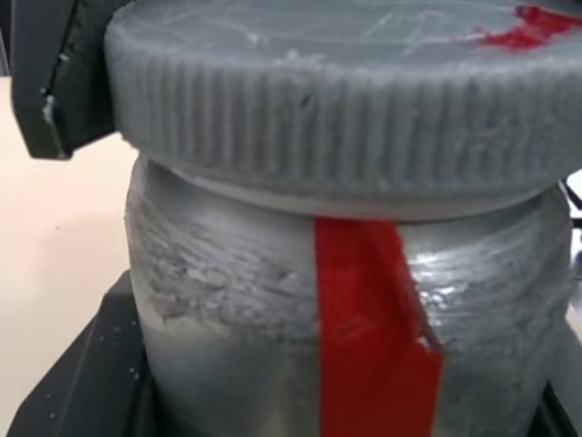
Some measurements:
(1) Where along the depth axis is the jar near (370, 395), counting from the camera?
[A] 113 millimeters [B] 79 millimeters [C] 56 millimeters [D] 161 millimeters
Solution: [C]
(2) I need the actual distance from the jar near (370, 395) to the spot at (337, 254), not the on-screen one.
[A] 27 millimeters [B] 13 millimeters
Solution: [B]
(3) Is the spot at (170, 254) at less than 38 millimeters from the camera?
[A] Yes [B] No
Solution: [B]
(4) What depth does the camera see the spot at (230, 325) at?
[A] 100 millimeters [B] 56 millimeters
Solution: [B]
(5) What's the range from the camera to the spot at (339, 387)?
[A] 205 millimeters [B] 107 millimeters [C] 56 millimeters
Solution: [C]
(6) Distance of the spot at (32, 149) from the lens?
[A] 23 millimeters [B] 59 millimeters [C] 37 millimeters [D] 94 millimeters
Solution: [B]
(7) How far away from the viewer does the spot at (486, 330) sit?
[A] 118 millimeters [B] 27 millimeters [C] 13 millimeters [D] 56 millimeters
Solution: [D]
